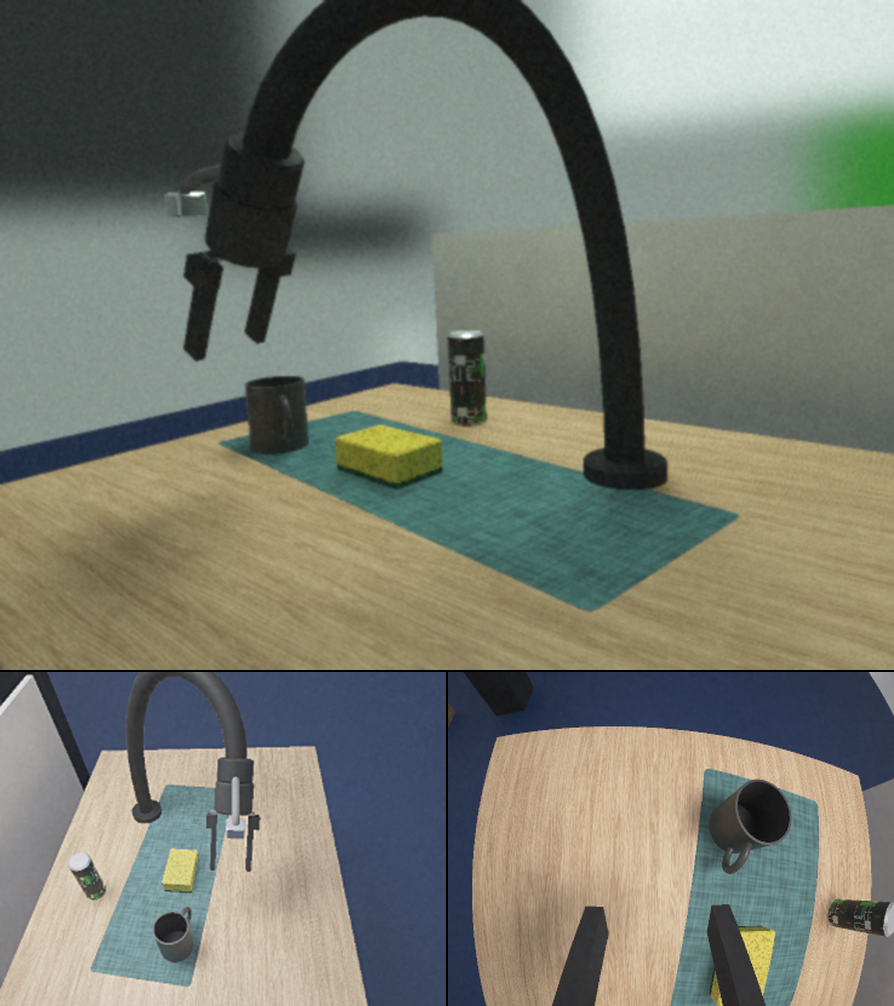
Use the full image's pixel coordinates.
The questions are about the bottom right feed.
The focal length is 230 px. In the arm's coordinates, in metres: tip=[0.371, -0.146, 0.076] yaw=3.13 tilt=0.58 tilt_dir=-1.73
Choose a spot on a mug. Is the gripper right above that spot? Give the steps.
Mug: at (757, 818)
Spot straight below the gripper: (645, 896)
Offset right in the picture ≈ 0.164 m
Offset up in the picture ≈ 0.107 m
Picture right, in the arm's axes = (cos(yaw), sin(yaw)) = (cos(3.13), sin(3.13)) = (-1.000, 0.012)
Picture up, in the arm's axes = (-sin(yaw), cos(yaw)) = (-0.012, -1.000)
Move = offset right * picture right + offset up * picture up = 0.164 * (-1.000, 0.012) + 0.107 * (-0.012, -1.000) = (-0.165, -0.105) m
Goal = tip + move = (0.371, -0.146) + (-0.165, -0.105) = (0.206, -0.251) m
Length of the move = sqrt((-0.165)^2 + (-0.105)^2) = 0.196 m
Lined up (within 0.02 m)? 0.196 >= 0.02, so no
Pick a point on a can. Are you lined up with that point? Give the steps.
Can: at (864, 916)
Spot straight below the gripper: (645, 896)
Offset right in the picture ≈ 0.330 m
Offset up in the picture ≈ -0.051 m
Picture right, in the arm's axes = (cos(yaw), sin(yaw)) = (cos(3.13), sin(3.13)) = (-1.000, 0.012)
Picture up, in the arm's axes = (-sin(yaw), cos(yaw)) = (-0.012, -1.000)
Move = offset right * picture right + offset up * picture up = 0.330 * (-1.000, 0.012) + (-0.051) * (-0.012, -1.000) = (-0.329, 0.055) m
Goal = tip + move = (0.371, -0.146) + (-0.329, 0.055) = (0.042, -0.091) m
Length of the move = sqrt((-0.329)^2 + 0.055^2) = 0.334 m
Lined up (within 0.02 m)? 0.334 >= 0.02, so no
